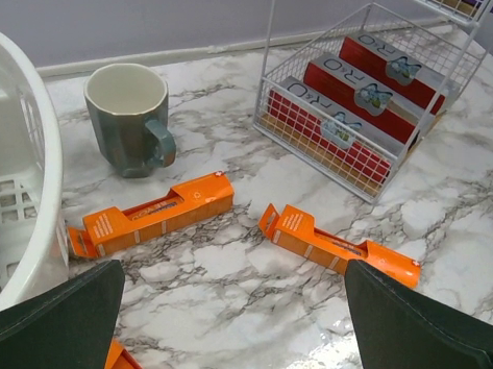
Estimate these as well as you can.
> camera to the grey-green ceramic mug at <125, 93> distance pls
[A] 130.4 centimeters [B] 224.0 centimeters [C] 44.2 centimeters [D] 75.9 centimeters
C
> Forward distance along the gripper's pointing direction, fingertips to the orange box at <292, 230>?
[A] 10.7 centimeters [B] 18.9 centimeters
B
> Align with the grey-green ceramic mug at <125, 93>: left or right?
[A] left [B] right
A
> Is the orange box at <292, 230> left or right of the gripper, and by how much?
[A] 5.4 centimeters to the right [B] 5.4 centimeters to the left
A
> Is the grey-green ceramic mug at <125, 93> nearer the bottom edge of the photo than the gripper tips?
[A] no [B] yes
A
